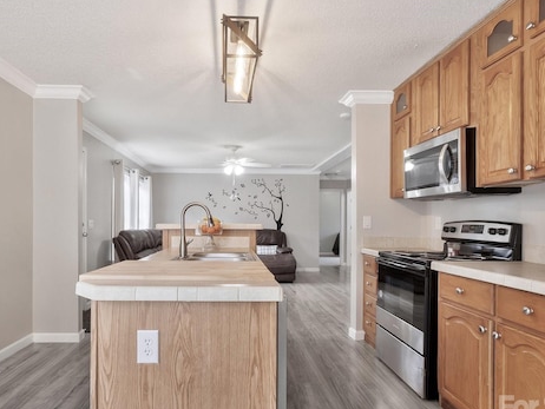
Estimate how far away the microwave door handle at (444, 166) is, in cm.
253.5
